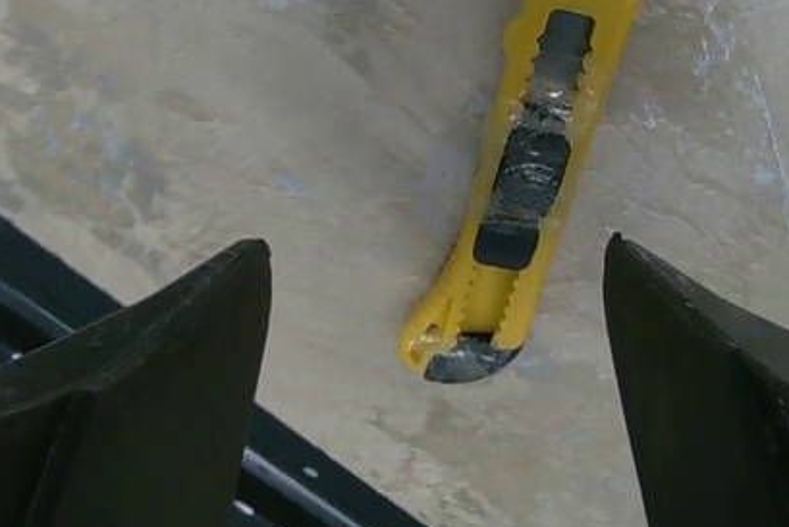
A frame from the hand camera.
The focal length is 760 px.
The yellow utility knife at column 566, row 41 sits 5.1 centimeters from the gripper's fingertips.
